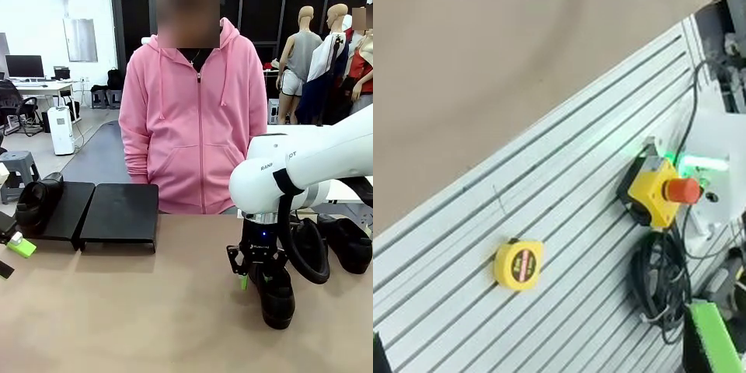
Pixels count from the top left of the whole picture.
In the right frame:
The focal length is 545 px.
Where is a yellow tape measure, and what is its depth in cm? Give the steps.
Position in the image: (519, 264)
Opposite edges: (517, 240), (517, 289)
Size in the image = 289 − 240 = 49 px
Real size ≈ 5.9 cm
Distance = focal length × real size ÷ size in the image = 545 × 5.9 ÷ 49 = 65.6 cm
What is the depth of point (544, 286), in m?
0.694
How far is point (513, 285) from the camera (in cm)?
62.5
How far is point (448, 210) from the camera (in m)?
0.586
